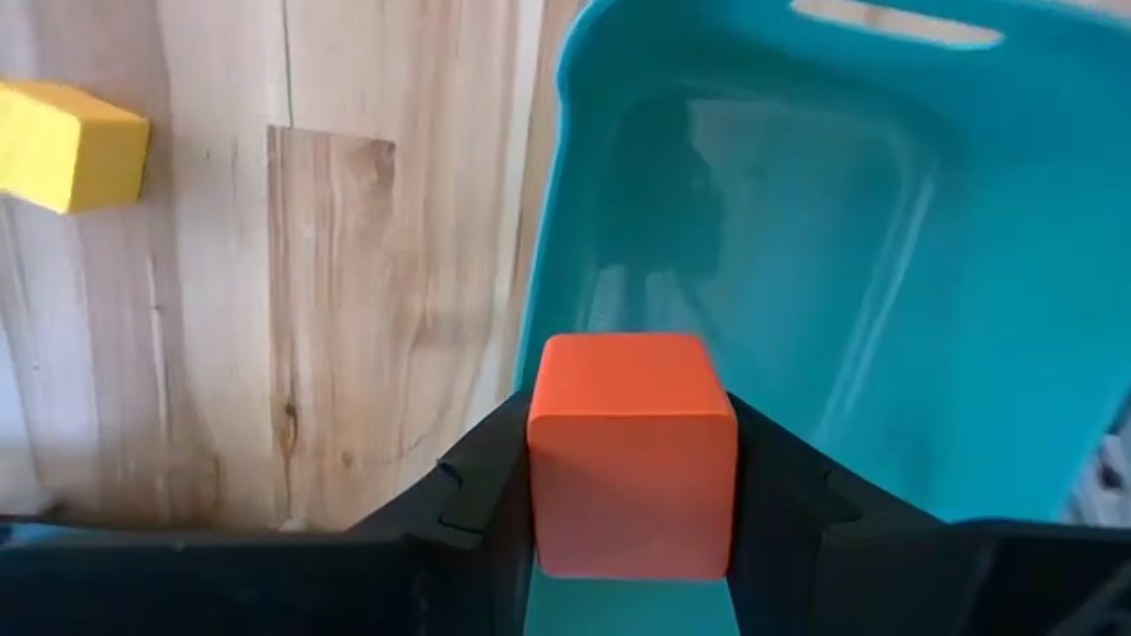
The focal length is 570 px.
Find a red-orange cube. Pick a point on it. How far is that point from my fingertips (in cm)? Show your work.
Where the fingertips would meet: at (622, 423), depth ~ 11.0 cm
Red-orange cube: at (631, 449), depth ~ 8.1 cm
Forward = object depth - fingertip depth = 8.1 - 11.0 = -2.9 cm
Right of the fingertips ~ -0.1 cm
Down from the fingertips ~ -0.1 cm
Straight-line distance = sqrt(forward**2 + right**2 + down**2) = sqrt((-2.9)**2 + (-0.1)**2 + (-0.1)**2) = 2.9 cm
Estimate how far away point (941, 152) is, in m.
0.190
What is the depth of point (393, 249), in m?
0.215
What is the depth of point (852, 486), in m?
0.070
